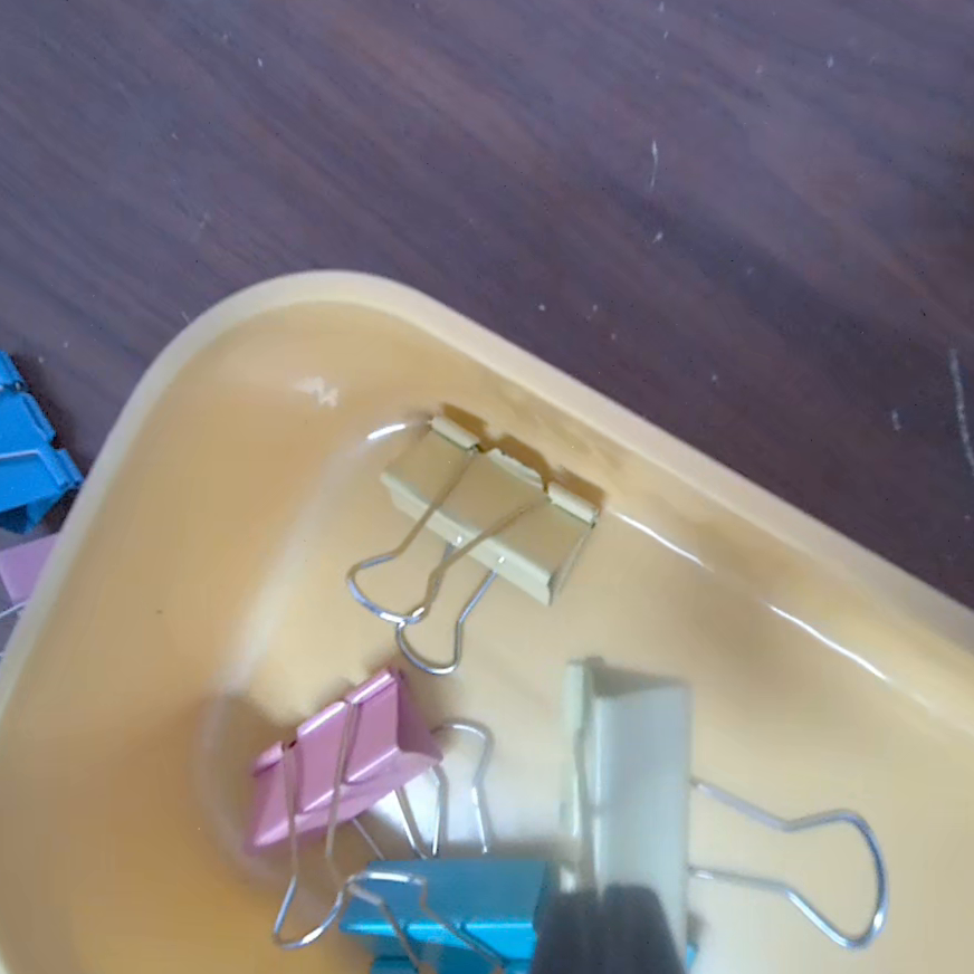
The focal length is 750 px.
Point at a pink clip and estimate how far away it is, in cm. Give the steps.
Position in the image: (397, 752)
Edge pixels: (255, 815), (415, 714)
Size in the image = sqrt((415 - 255)^2 + (815 - 714)^2) = 189 px
Physical size ≈ 5.1 cm
Distance = focal length * physical size / size in the image = 750 * 5.1 / 189 = 20.2 cm
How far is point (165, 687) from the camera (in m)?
0.20
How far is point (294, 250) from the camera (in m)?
0.23
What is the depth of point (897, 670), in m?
0.19
